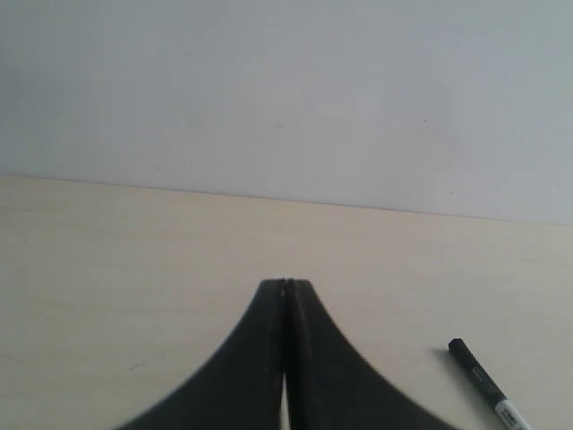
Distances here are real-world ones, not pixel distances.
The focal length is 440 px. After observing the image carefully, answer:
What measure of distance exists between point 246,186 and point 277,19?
25.1 centimetres

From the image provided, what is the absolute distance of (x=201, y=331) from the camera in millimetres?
415

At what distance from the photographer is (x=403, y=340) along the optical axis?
456mm

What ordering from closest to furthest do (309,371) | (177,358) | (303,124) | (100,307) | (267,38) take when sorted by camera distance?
(309,371) < (177,358) < (100,307) < (267,38) < (303,124)

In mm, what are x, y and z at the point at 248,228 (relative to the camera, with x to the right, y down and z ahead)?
(-51, 47, 611)

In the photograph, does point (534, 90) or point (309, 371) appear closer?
point (309, 371)

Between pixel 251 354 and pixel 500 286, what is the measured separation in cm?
60.4

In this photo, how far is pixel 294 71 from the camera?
0.62 metres

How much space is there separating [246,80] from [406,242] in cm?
33.4

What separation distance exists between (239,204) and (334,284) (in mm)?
217

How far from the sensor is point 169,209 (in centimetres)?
62.2

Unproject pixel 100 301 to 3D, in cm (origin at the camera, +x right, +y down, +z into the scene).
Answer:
(-17.7, 10.2, 42.7)

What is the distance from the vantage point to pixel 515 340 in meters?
0.49

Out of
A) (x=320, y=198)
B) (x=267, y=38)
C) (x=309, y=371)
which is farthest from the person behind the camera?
(x=320, y=198)

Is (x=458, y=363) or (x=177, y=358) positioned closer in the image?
(x=177, y=358)

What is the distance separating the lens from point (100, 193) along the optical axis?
2.065 feet

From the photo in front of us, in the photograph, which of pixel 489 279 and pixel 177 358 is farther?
pixel 489 279

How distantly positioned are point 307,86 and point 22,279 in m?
0.42

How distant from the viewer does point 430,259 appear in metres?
0.63

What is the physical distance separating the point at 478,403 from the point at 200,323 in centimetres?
26.2

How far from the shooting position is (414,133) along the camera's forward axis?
0.70 metres

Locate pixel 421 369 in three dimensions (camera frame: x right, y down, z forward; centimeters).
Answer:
(13.0, 16.6, 42.3)

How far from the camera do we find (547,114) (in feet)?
2.38
